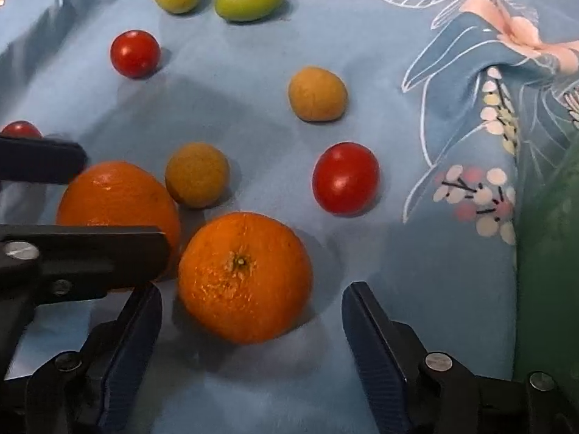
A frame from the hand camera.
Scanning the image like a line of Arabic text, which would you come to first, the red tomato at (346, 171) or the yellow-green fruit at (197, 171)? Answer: the red tomato
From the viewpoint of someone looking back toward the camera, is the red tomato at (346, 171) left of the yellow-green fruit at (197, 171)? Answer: yes
